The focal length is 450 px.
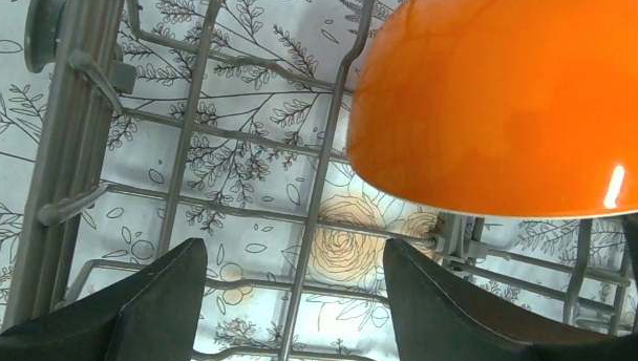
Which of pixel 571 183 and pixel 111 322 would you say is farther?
pixel 571 183

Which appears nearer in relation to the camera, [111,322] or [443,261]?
[111,322]

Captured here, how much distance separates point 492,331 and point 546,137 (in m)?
0.06

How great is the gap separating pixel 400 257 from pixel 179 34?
0.395 ft

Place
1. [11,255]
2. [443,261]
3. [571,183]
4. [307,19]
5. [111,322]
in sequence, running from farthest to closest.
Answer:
[443,261] → [307,19] → [11,255] → [571,183] → [111,322]

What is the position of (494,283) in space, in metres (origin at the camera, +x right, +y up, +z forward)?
(0.088, -0.052, 0.229)

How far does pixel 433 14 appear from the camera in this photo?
0.425ft

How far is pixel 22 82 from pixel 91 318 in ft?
0.39

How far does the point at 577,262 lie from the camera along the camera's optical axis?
0.807 feet

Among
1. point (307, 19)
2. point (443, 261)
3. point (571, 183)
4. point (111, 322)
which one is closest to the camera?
point (111, 322)

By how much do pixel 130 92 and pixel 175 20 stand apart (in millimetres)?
34

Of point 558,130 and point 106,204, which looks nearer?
point 558,130

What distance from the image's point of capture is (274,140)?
189 mm

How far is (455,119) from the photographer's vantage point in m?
0.12

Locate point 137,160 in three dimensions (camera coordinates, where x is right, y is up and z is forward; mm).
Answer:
(-70, 8, 172)

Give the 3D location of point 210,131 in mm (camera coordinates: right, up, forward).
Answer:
(-44, 19, 179)

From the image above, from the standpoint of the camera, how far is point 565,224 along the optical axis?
0.24m

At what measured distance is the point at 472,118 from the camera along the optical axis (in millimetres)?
115

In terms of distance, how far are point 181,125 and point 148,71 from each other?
0.077 ft

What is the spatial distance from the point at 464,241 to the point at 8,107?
20.0 centimetres

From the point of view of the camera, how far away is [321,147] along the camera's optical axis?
7.72 inches

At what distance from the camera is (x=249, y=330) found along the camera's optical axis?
190 millimetres

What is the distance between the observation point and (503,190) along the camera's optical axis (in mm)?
110
